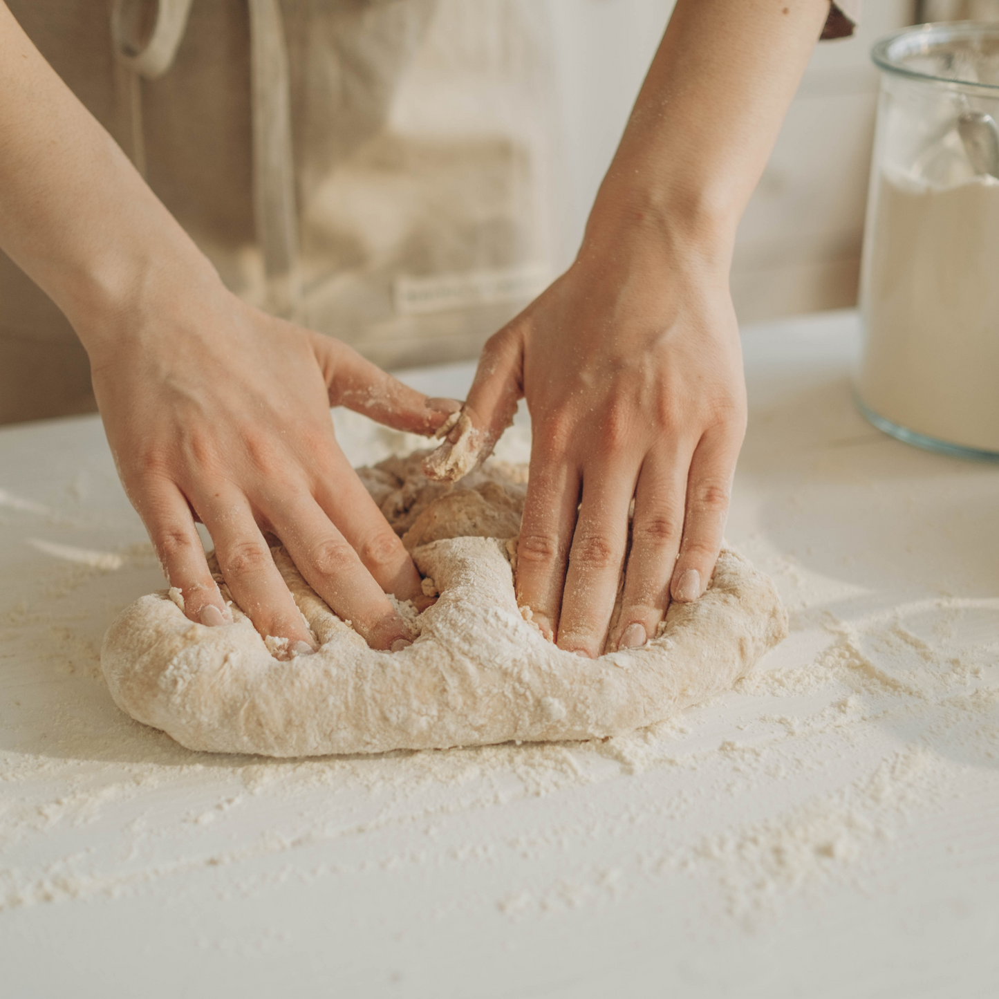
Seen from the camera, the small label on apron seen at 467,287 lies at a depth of 737 mm.
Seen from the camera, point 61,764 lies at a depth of 448 mm.
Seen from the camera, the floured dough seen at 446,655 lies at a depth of 451 mm.
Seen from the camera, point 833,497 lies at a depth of 590 mm.
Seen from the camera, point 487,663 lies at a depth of 449 mm.
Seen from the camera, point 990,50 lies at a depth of 613 mm.
